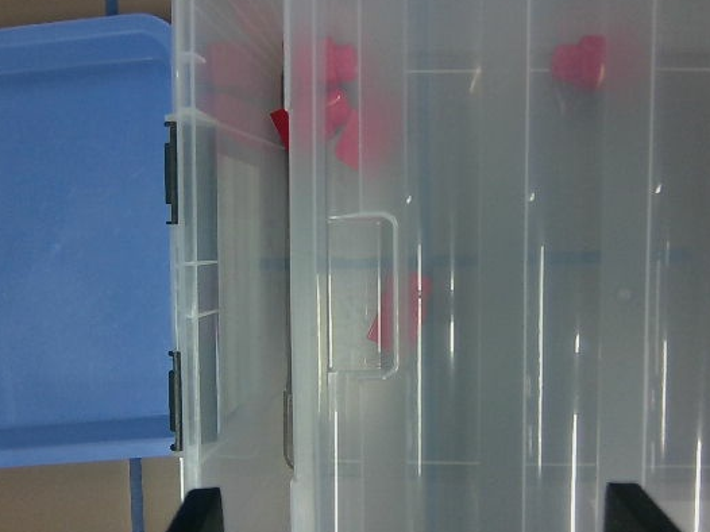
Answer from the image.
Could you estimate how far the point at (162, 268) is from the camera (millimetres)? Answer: 502
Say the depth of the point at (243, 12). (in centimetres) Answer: 38.2
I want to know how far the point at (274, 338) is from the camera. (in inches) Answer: 18.4
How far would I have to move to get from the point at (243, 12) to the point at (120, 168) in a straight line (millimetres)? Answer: 184
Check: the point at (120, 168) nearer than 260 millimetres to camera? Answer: no
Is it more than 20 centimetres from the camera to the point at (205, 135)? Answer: yes
